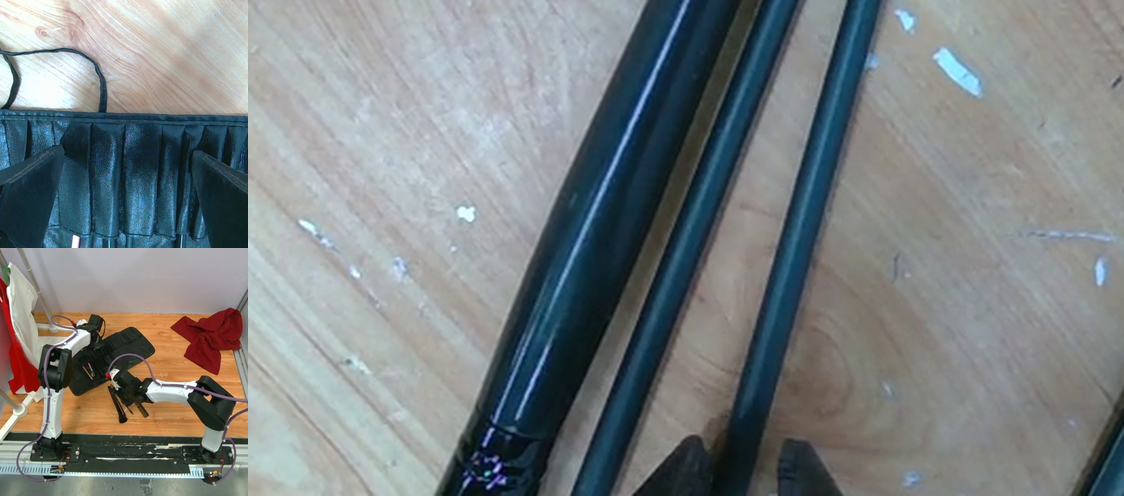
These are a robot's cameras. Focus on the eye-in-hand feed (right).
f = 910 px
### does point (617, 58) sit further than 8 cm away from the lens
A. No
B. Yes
B

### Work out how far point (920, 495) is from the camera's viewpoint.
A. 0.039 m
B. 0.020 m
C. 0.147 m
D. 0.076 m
C

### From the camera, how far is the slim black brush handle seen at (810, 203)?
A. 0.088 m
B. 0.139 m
B

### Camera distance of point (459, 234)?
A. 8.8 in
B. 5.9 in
B

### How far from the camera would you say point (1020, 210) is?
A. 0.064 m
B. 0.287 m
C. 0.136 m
C

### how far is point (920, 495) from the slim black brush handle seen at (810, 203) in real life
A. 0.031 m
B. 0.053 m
B

